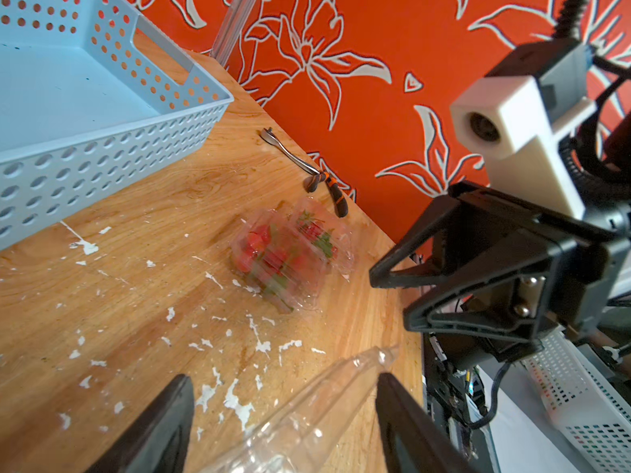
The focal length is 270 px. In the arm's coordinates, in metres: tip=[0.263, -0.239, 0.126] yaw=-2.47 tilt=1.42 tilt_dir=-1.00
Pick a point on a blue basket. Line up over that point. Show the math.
Blue basket: pixel (40, 114)
Spot straight below the gripper: (172, 472)
Offset right in the image ≈ -0.199 m
Offset up in the image ≈ 0.211 m
Image right, in the arm's axes = (cos(yaw), sin(yaw)) = (cos(-2.47), sin(-2.47)) = (-0.783, -0.622)
Image up, in the arm's axes = (-sin(yaw), cos(yaw)) = (0.622, -0.783)
Move = offset right × image right + offset up × image up = -0.199 × (-0.783, -0.622) + 0.211 × (0.622, -0.783) = (0.287, -0.041) m
Target = tip + move = (0.263, -0.239) + (0.287, -0.041) = (0.550, -0.280) m
Distance to move = √(0.287² + (-0.041)²) = 0.290 m
Already lined up (within 0.02 m)? 0.290 ≥ 0.02, so no
